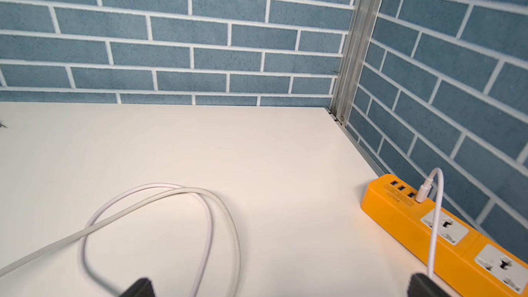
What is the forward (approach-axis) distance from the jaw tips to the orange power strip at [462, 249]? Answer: 107 millimetres forward.
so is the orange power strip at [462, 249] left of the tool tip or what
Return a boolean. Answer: False
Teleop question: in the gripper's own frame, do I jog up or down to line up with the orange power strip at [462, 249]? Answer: Down.
